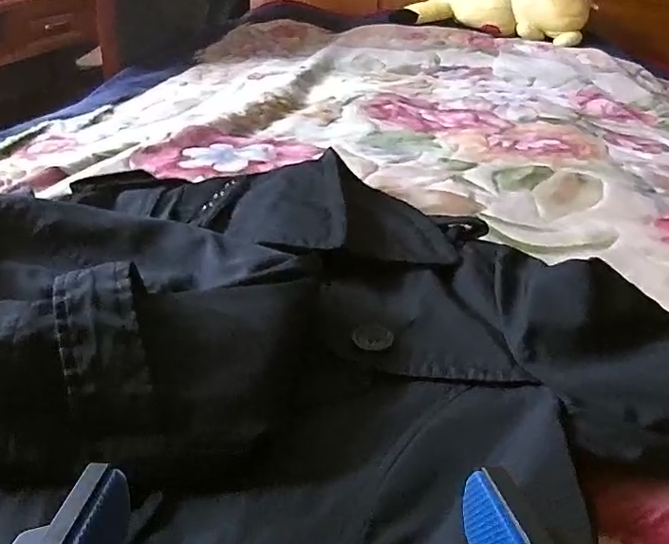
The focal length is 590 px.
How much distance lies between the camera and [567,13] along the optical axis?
1.325 m

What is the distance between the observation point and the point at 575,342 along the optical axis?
0.859 ft

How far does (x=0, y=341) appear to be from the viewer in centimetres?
20.2

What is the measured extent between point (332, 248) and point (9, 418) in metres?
0.202

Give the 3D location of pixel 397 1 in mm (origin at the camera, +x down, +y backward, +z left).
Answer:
(-833, -1660, -200)

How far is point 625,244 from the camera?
43.3 cm

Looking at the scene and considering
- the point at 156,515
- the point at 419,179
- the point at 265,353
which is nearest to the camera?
the point at 156,515

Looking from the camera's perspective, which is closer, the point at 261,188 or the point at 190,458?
the point at 190,458

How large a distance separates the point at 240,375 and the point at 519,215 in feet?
1.094

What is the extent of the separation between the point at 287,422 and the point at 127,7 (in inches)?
50.35

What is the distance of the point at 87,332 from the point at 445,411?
0.149m

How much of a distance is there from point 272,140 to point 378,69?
52.5 cm

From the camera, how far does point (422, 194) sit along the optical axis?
0.518 meters

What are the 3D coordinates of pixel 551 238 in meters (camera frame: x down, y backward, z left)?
(-0.029, -0.446, -0.174)

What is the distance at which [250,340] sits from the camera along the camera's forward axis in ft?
0.785

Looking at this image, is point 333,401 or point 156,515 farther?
point 333,401

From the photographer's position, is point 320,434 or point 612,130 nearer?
point 320,434

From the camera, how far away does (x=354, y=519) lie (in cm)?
19.5

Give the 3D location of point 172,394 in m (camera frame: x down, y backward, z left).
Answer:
(0.047, -0.217, 0.063)

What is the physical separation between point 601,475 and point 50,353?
0.767ft

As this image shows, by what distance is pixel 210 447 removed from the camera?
211 mm

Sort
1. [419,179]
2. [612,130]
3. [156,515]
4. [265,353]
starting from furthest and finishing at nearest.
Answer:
1. [612,130]
2. [419,179]
3. [265,353]
4. [156,515]

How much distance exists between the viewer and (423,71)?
1.143m
